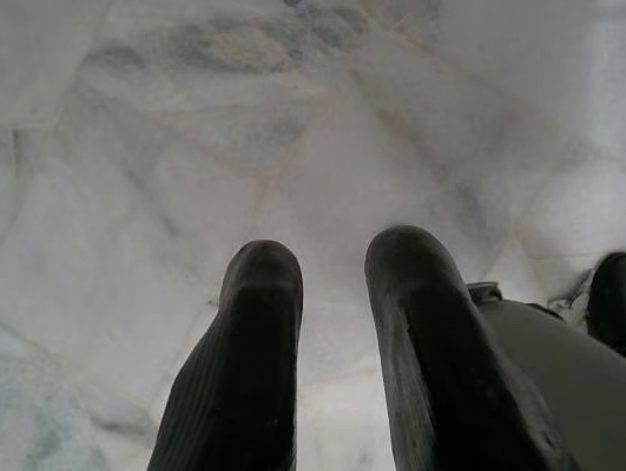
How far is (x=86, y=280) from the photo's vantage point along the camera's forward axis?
0.71 m

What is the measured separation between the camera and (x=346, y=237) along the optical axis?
660 millimetres

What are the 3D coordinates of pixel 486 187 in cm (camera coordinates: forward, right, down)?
(63.9, 22.9, -6.4)

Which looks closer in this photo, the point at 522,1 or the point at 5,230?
the point at 522,1

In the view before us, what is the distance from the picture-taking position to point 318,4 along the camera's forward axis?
2.133 feet

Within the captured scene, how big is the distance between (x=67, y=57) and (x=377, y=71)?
0.46 meters

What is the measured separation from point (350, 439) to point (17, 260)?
22.17 inches

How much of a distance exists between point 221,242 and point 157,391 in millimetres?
245

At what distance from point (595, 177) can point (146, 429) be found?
72.2 cm

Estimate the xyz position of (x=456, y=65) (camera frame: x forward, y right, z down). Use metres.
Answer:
(0.635, 0.189, -0.223)

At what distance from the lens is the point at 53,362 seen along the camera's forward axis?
722 mm

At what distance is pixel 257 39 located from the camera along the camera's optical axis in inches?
26.06

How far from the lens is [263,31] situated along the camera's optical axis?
660mm

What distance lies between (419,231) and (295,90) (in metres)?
0.60

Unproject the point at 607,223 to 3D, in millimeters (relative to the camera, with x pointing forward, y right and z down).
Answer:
(631, 384, -15)

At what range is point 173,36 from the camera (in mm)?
678

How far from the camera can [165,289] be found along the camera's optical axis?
69.3 cm

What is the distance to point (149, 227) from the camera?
0.69 metres

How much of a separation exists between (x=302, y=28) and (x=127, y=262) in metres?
0.41
